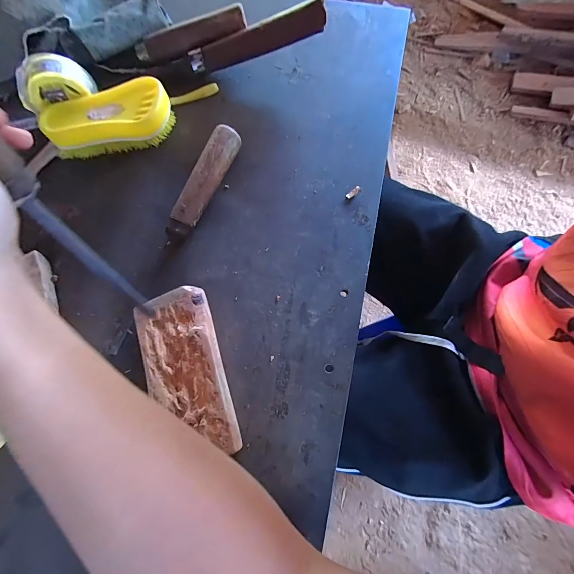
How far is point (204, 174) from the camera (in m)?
0.289
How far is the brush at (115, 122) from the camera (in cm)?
32.0
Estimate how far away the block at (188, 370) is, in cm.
25.4
